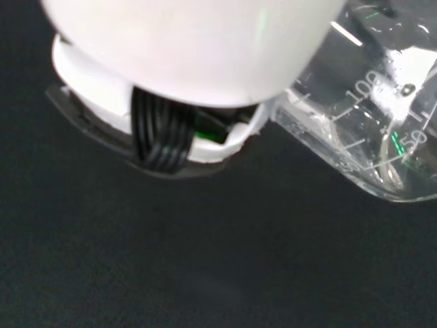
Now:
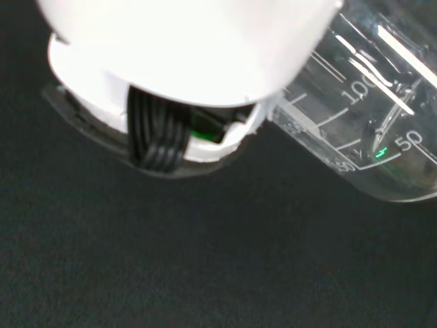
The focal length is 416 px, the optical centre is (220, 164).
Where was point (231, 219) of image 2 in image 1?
[274, 258]
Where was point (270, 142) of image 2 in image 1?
[310, 171]
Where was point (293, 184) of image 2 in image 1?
[344, 215]
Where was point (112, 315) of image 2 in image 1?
out of view
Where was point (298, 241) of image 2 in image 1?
[360, 282]
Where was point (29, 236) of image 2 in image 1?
[65, 284]
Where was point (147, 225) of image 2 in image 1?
[181, 268]
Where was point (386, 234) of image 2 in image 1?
out of view
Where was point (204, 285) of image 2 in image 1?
out of view
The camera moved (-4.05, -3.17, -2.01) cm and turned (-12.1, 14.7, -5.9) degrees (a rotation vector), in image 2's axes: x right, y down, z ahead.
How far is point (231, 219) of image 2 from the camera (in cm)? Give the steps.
Same point in image 1: (274, 258)
Lens distortion: small
Corrected for the turn = (274, 258) rotated by (12.1, -14.7, 5.9) degrees = (161, 168)
Disparity in x = 161 - 231 = -70 px
Pixels from centre = 161 - 220 = -59 px
Depth = (focal length * move right - pixels from centre * move ahead) / disparity = (416 * (-4.05) - (-59) * (-2.01)) / (-70) = (-1684.8 - 118.59) / (-70) = -1803.39 / (-70) = 25.8 cm
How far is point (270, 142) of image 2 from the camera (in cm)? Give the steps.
Same point in image 1: (310, 171)
Lens distortion: small
Corrected for the turn = (310, 171) rotated by (12.1, -14.7, 5.9) degrees = (206, 86)
Disparity in x = 206 - 270 = -64 px
Pixels from centre = 206 - 220 = -14 px
Depth = (focal length * move right - pixels from centre * move ahead) / disparity = (416 * (-4.05) - (-14) * (-2.01)) / (-64) = (-1684.8 - 28.14) / (-64) = -1712.94 / (-64) = 26.8 cm
